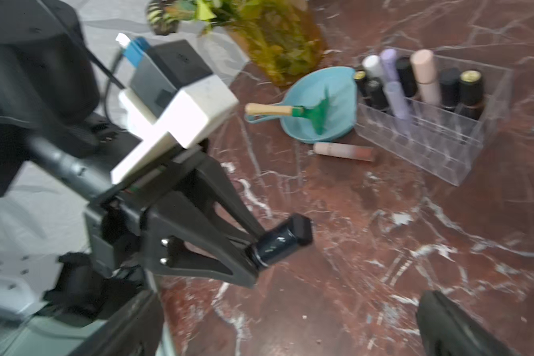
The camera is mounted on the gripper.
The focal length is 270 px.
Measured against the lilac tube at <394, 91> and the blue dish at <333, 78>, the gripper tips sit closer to the lilac tube.
